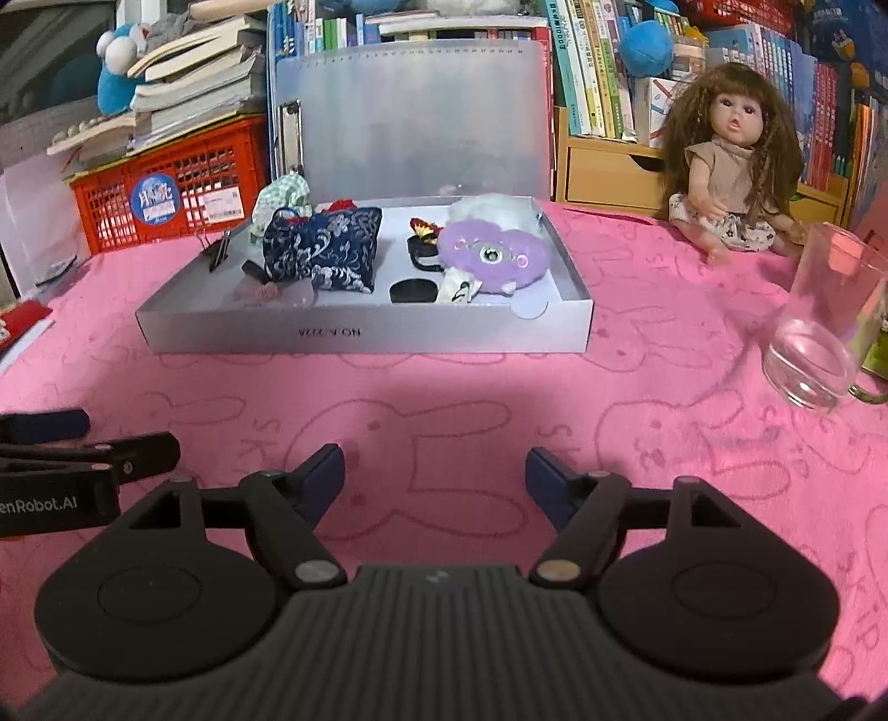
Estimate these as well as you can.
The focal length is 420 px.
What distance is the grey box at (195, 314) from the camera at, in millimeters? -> 230mm
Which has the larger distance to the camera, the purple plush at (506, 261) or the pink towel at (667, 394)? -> the purple plush
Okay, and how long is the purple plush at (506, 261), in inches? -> 3in
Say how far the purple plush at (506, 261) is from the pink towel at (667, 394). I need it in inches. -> 5in
